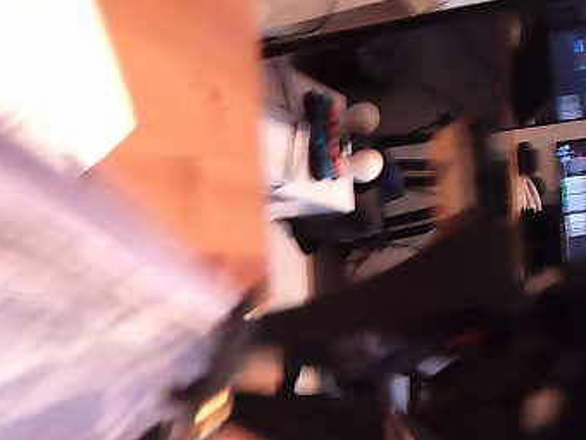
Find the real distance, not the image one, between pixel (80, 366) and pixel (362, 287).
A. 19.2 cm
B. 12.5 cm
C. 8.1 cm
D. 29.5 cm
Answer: C.
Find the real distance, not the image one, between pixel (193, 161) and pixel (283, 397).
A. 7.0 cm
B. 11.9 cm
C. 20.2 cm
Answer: C.
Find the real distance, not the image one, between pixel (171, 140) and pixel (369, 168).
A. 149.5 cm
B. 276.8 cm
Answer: A.
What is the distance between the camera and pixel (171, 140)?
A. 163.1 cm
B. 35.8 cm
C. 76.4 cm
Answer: B.
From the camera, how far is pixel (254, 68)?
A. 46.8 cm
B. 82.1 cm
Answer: A.
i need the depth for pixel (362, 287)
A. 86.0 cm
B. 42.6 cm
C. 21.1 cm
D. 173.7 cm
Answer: C.
